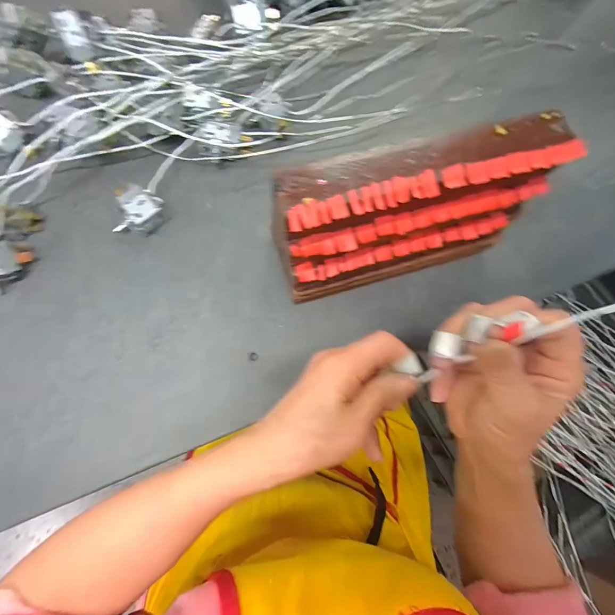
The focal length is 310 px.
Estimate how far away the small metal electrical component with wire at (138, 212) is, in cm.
35.6
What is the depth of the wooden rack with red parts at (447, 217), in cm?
29.2
